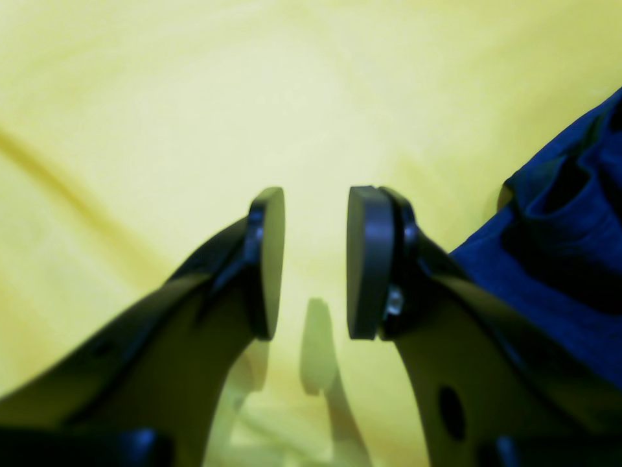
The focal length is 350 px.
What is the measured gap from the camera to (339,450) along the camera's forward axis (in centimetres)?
16.9

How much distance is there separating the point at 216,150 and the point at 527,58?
22.8 centimetres

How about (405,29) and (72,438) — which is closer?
(72,438)

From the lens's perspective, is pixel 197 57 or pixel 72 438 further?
pixel 197 57

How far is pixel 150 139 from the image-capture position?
21.1 cm

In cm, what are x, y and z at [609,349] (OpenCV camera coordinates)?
(16.1, 6.3, 17.8)

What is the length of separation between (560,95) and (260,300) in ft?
0.87

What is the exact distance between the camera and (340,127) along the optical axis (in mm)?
221

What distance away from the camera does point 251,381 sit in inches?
6.93

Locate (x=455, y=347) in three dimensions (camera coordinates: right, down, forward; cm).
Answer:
(2.9, 2.3, 6.9)

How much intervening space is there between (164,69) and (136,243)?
0.369 feet

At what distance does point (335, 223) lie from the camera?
0.664 feet

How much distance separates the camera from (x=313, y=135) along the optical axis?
0.714 ft

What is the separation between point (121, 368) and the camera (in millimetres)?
54

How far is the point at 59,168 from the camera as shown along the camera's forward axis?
0.20 metres

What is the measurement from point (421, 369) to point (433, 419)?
0.01 meters

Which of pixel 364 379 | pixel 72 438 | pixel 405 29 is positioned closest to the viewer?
pixel 72 438

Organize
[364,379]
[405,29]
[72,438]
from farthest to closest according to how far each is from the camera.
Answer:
[405,29]
[364,379]
[72,438]

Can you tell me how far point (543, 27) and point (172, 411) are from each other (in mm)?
335

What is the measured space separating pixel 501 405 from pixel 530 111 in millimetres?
241

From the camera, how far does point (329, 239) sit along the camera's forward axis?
0.20 metres

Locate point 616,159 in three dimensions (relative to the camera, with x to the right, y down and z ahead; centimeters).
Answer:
(18.0, -4.4, 19.6)

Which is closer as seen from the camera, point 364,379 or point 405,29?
point 364,379
